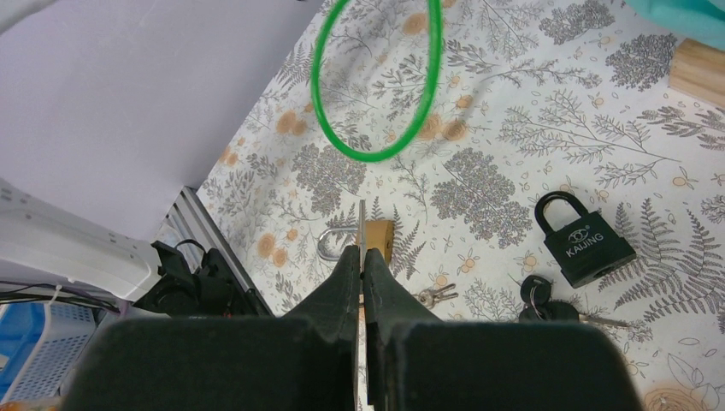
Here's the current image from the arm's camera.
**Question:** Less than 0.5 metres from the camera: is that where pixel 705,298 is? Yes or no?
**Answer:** Yes

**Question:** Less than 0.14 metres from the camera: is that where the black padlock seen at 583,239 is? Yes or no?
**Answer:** No

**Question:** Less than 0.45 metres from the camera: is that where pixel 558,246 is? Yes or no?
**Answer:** Yes

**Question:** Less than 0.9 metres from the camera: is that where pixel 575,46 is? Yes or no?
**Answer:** Yes

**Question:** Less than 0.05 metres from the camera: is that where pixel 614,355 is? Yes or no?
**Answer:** Yes

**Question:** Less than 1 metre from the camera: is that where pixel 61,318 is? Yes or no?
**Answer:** Yes

